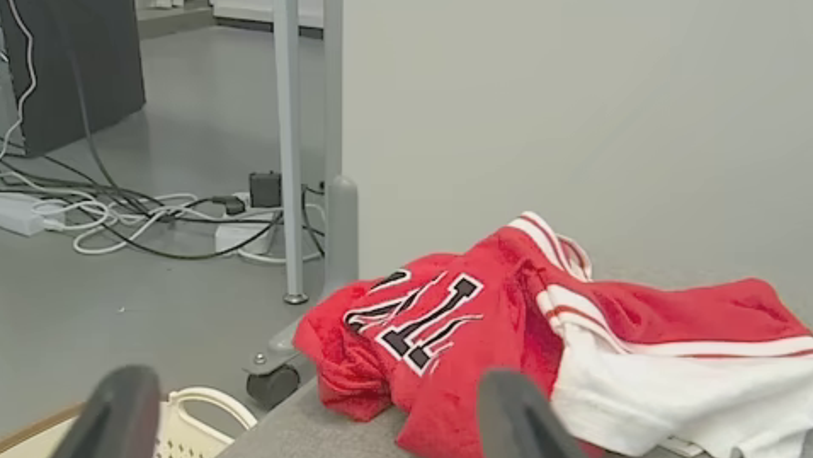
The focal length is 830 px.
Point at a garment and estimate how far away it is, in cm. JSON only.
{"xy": [687, 372], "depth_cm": 32.3}
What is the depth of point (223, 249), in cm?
142.1
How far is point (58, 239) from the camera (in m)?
1.512
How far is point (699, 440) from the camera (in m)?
0.327
